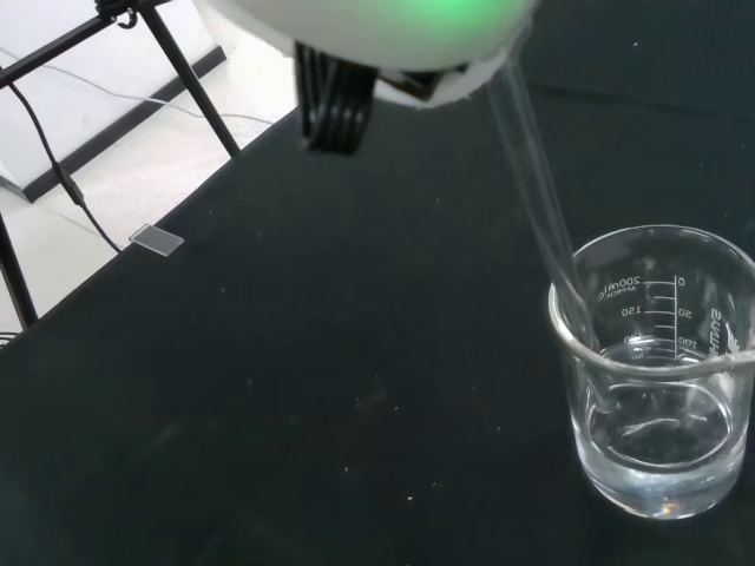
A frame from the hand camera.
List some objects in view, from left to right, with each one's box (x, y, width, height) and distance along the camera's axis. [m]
1. black metal frame: [0, 0, 241, 329], 0.682 m
2. clear glass beaker: [549, 225, 206, 294], 0.291 m

